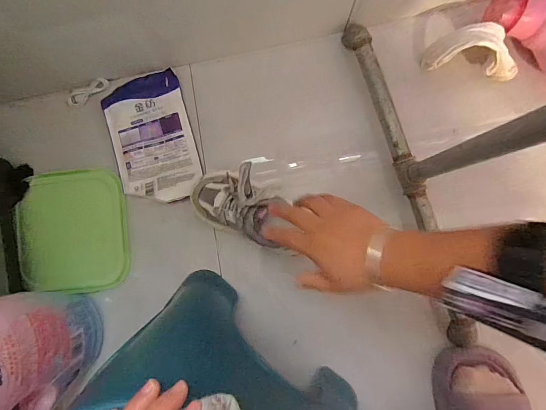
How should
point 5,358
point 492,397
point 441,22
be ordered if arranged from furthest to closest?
point 441,22 > point 492,397 > point 5,358

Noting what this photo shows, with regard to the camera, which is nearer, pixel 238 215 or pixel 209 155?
pixel 238 215

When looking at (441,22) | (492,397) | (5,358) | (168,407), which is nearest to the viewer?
(168,407)

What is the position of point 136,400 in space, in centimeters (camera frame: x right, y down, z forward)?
(-10.0, 14.2, 22.8)

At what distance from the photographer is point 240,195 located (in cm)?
43.8

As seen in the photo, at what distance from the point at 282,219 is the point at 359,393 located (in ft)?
1.02

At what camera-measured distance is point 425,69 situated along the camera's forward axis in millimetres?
532

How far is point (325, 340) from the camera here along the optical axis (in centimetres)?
51.9

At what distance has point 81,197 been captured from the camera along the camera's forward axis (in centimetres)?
49.9

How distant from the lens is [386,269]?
1.071ft

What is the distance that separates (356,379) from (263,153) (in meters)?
0.38

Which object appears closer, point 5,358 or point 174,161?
point 5,358

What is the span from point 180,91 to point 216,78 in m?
0.06

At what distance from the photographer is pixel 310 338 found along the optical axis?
0.52 meters

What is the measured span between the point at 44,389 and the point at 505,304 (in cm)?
49.0

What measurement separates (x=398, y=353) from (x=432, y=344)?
0.05 meters

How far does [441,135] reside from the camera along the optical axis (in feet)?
1.77

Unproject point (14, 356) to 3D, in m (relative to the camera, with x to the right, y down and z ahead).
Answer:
(-0.281, 0.164, 0.325)

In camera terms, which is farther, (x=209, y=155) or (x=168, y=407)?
(x=209, y=155)

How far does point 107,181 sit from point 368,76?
1.447 feet

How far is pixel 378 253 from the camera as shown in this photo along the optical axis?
0.33 meters

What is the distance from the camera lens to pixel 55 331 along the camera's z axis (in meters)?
0.40

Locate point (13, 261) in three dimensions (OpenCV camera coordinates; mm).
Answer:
(-401, 87, 462)
